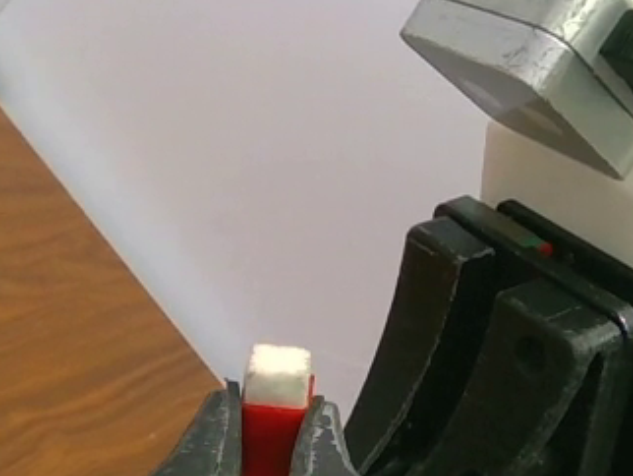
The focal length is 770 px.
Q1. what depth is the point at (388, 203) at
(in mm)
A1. 747

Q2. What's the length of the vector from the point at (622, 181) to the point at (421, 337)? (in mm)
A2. 54

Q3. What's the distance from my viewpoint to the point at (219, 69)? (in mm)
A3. 797

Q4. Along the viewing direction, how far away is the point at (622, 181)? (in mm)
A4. 148

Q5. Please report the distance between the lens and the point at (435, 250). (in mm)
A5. 169

